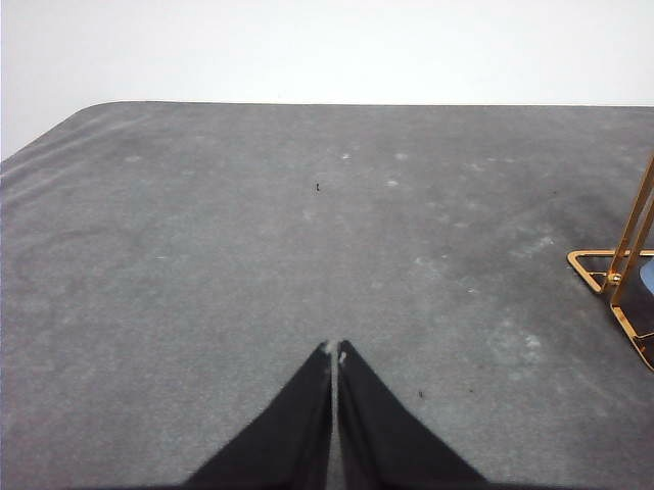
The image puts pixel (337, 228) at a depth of 404 millimetres.
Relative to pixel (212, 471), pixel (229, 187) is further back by 399 millimetres.
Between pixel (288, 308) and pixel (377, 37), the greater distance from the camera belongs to pixel (377, 37).
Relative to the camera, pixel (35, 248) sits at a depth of 377 millimetres.
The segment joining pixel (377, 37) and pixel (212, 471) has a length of 678 millimetres.
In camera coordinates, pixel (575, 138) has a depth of 589 millimetres.
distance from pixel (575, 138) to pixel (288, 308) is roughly 468 millimetres
